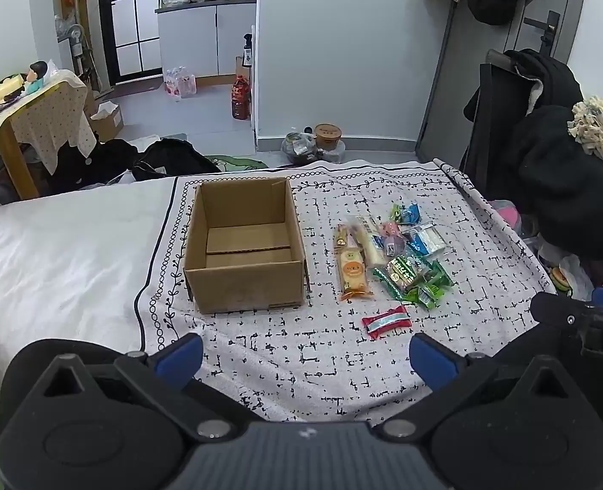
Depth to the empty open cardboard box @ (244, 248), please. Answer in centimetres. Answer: 54.4 centimetres
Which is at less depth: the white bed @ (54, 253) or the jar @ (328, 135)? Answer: the white bed
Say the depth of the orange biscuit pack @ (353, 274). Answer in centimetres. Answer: 49.0 centimetres
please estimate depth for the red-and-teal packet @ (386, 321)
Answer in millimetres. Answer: 435 millimetres
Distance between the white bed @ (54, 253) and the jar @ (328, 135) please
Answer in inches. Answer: 51.5 inches
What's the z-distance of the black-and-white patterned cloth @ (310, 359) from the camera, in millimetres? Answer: 405 millimetres
